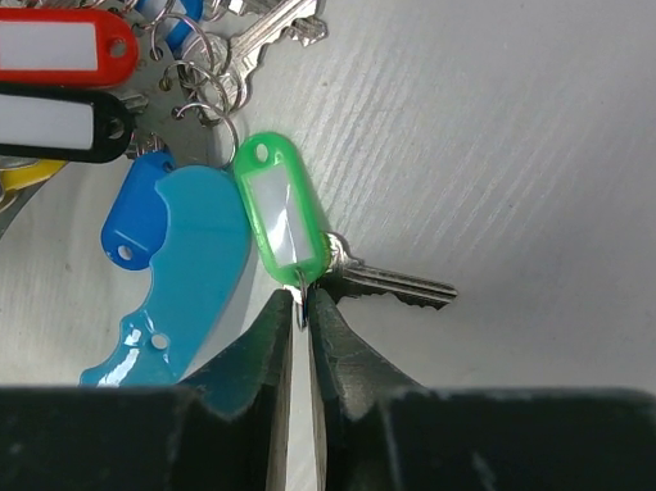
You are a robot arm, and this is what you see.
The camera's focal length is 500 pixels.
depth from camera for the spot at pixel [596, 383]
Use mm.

Approximately 132 mm.

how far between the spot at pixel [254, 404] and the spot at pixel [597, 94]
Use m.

Close to 0.105 m.

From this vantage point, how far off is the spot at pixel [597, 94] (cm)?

It's about 11.7 cm away.

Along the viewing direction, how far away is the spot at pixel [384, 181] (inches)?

5.6 in from the camera.

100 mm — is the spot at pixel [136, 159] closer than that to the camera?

No

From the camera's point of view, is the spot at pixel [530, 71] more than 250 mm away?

No

